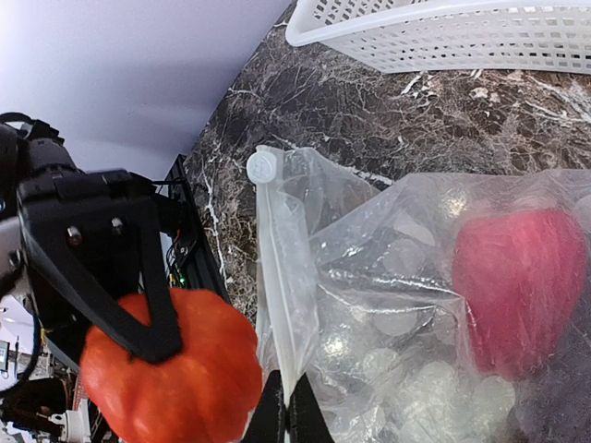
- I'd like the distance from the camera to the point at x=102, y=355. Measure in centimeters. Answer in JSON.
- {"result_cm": 9.2}
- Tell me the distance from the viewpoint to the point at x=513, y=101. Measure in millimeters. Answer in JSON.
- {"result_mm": 186}
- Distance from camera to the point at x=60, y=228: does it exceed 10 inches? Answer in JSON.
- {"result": false}
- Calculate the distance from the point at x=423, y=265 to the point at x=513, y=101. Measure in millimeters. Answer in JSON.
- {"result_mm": 146}
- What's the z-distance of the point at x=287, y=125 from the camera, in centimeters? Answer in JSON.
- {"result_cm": 39.5}
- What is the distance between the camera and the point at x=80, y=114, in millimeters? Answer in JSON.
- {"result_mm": 531}
